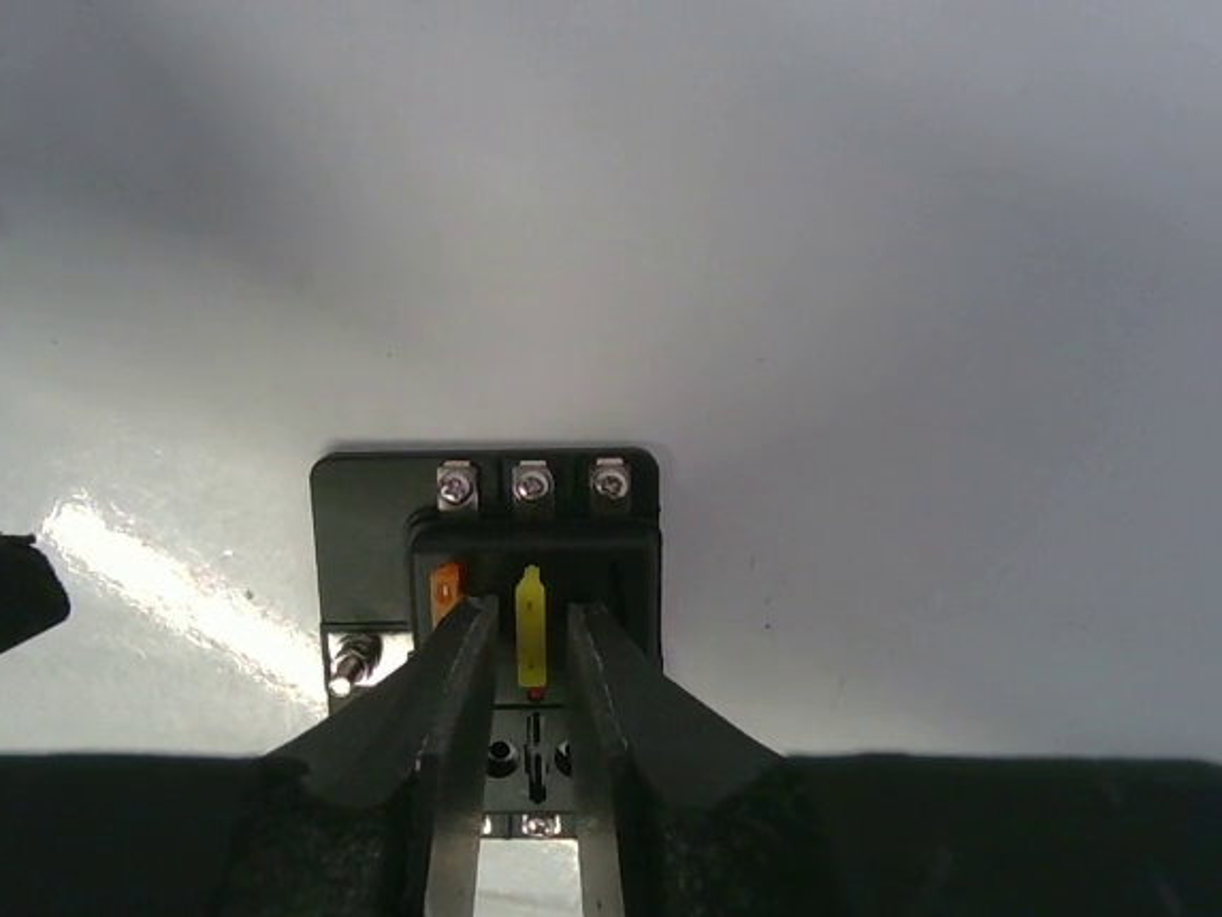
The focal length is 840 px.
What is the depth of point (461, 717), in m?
0.10
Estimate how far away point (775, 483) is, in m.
0.17
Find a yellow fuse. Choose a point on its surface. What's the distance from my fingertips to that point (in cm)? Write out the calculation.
Where the fingertips would meet: at (513, 619), depth: about 14.9 cm
Yellow fuse: at (532, 651), depth: about 15.9 cm
Forward = object depth - fingertip depth = 15.9 - 14.9 = 1.0 cm
Right of the fingertips: about 0.3 cm
Down from the fingertips: about 0.7 cm
Distance = sqrt(forward^2 + right^2 + down^2) = sqrt(1.0^2 + 0.3^2 + 0.7^2) = 1.3 cm
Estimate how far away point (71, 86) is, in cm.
16.2
